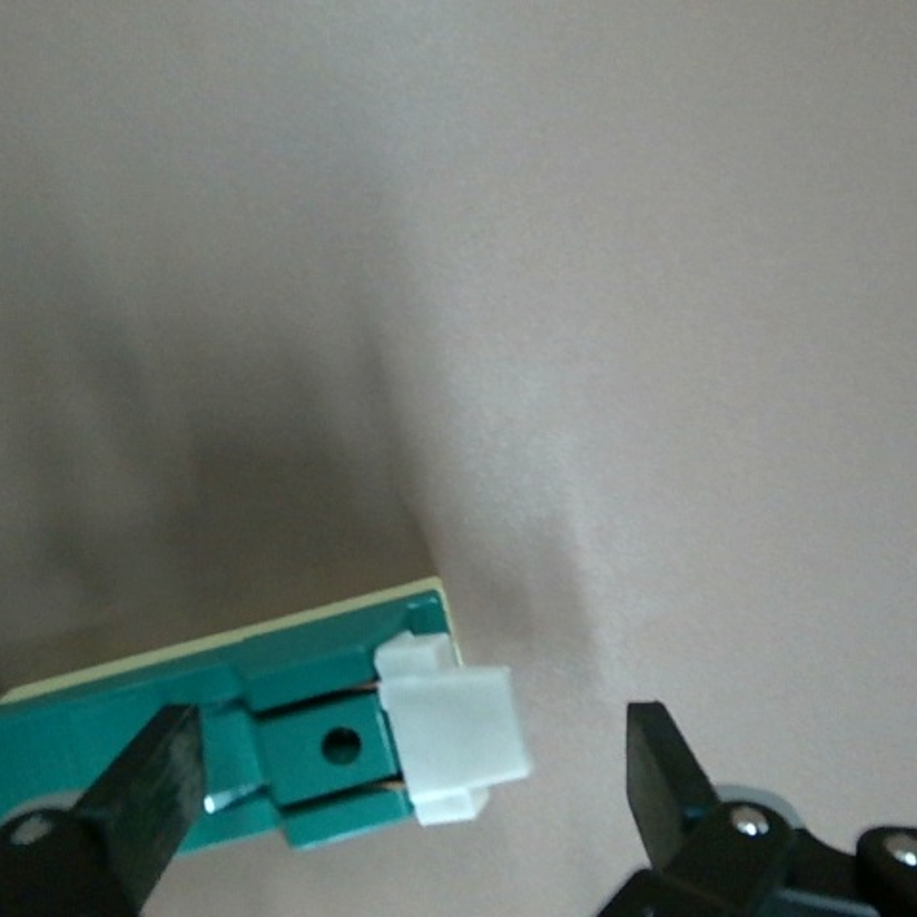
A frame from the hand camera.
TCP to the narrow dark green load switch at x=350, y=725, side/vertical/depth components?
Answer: Left 1.4cm / up 0.2cm / back 0.2cm.
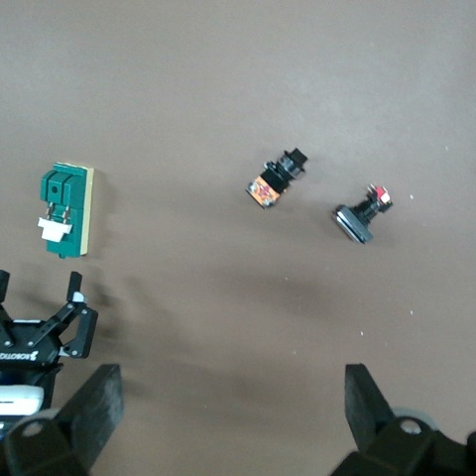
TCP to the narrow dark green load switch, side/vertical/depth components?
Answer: Left 21.8cm / up 8.9cm / forward 32.0cm.
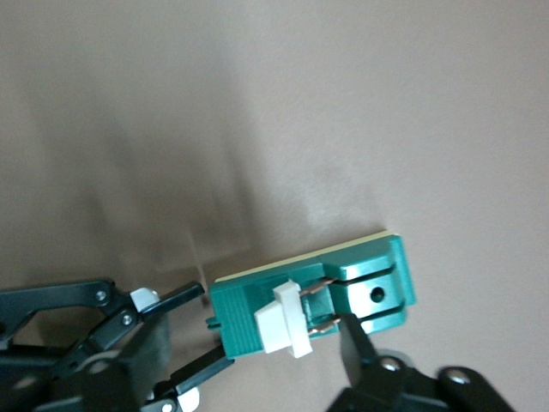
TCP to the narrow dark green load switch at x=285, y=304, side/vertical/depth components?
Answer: Right 1.5cm / up 0.9cm / forward 0.7cm.
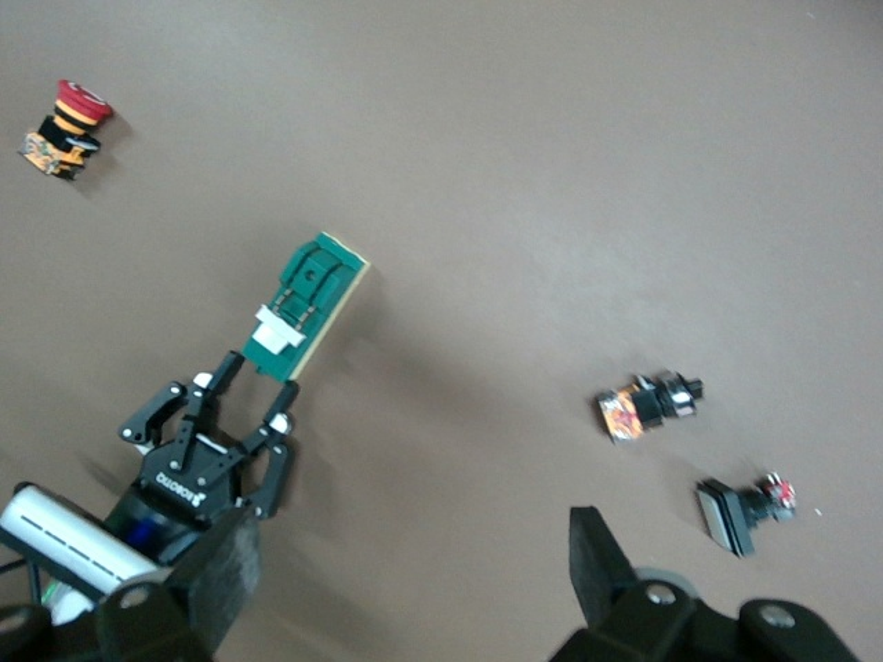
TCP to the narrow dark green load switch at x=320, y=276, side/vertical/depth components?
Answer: Left 8.0cm / up 7.4cm / forward 24.8cm.
